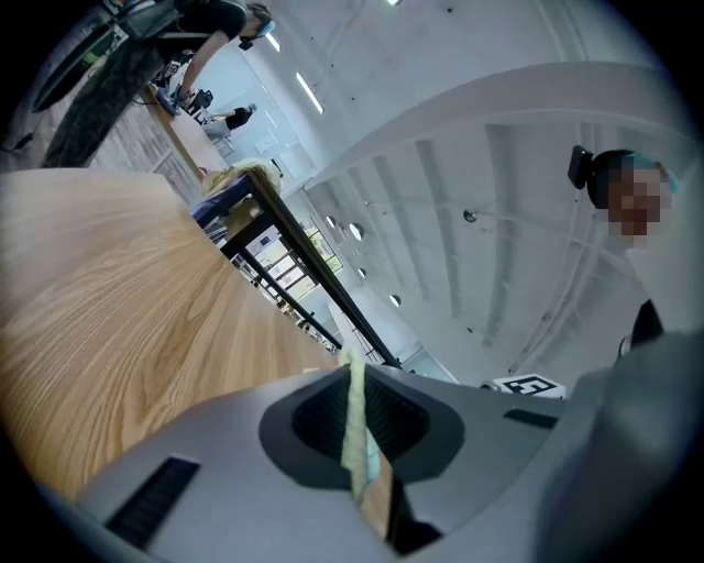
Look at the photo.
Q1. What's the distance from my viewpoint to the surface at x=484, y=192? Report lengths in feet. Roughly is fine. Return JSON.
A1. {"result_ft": 6}

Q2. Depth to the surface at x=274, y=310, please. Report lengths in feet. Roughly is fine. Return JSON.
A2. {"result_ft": 2}

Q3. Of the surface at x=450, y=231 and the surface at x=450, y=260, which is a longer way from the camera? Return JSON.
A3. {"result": "surface at x=450, y=260"}

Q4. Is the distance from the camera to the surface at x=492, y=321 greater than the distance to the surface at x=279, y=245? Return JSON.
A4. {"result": false}

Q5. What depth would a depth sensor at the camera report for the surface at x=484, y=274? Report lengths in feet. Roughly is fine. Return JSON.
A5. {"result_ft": 10}

